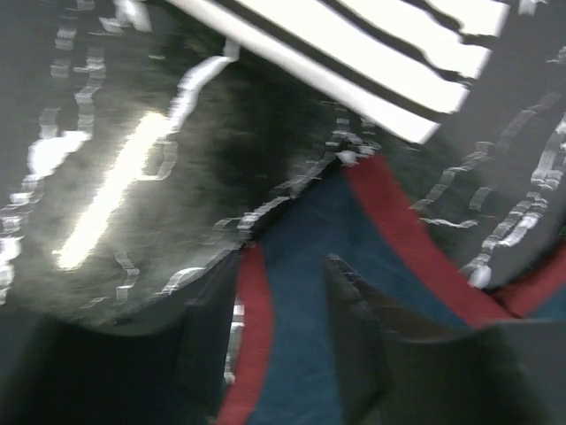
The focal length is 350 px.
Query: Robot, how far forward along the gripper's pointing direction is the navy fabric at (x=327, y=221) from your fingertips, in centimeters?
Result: ~3.3 centimeters.
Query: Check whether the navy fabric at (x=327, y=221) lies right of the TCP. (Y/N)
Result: Y.
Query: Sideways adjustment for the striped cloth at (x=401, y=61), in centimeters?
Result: Right: 5.0 centimeters.
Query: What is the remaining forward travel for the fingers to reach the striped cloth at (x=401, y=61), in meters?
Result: ~0.057 meters.
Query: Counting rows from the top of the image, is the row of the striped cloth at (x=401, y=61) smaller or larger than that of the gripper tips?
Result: Smaller.
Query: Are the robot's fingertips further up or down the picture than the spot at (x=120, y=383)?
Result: Up.
